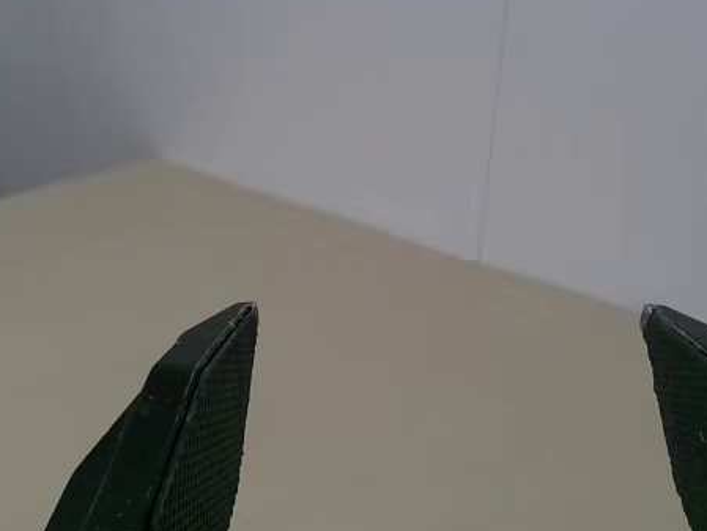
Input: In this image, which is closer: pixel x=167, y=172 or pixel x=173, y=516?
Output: Pixel x=173, y=516
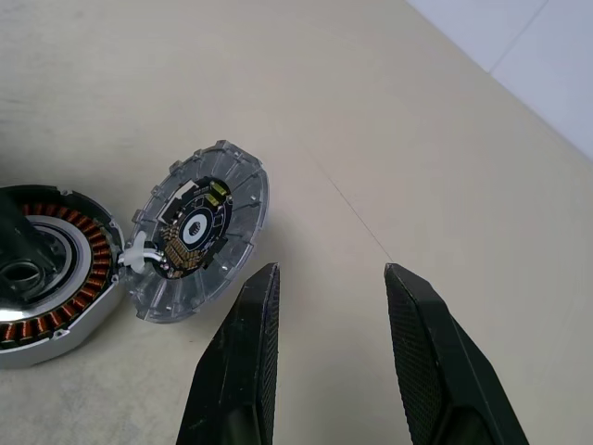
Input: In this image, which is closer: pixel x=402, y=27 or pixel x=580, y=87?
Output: Pixel x=580, y=87
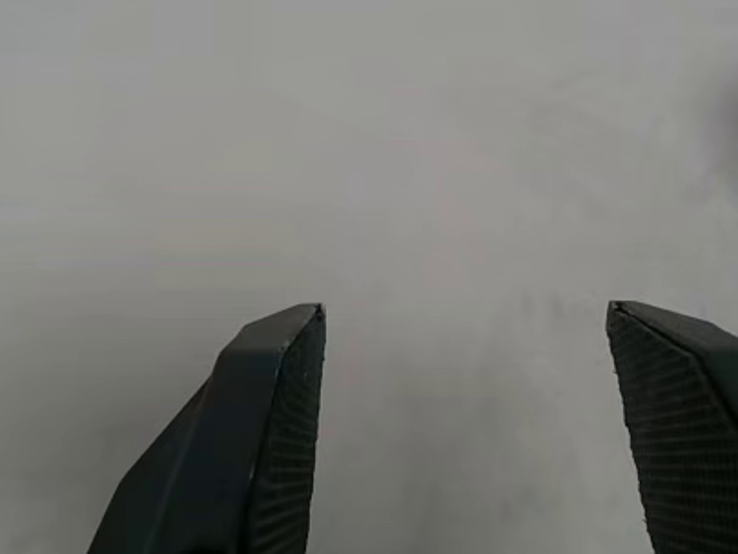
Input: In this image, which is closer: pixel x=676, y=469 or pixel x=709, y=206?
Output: Pixel x=676, y=469
